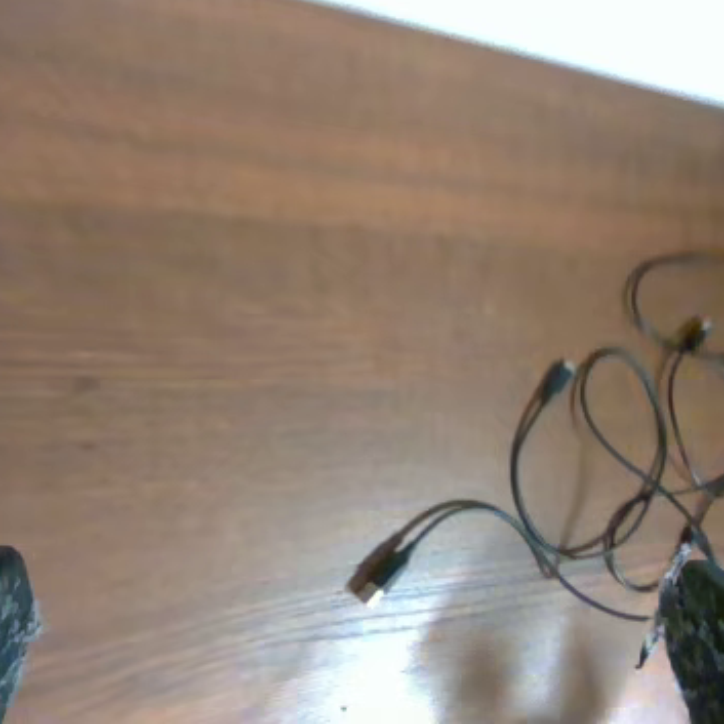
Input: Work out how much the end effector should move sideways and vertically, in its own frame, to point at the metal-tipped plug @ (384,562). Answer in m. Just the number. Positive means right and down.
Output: [+0.013, +0.243]
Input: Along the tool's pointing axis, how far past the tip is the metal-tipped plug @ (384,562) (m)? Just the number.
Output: 0.263
